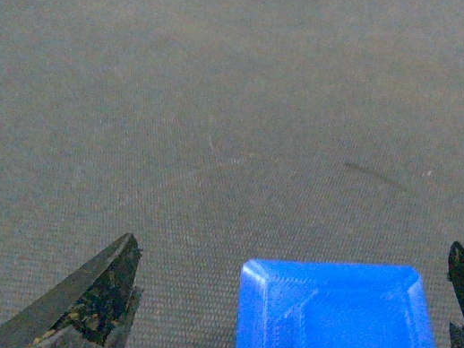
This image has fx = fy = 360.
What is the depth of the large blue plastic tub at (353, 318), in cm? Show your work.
Real size ≈ 4.6 cm
Edge pixels: (238, 318), (428, 318)
Apparent size = 428 - 238 = 190 px
Distance from the camera = focal length · real size / apparent size = 360 · 4.6 / 190 = 8.7 cm
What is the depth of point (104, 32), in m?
0.275
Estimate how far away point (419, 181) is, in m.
0.193
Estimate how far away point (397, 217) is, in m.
0.179
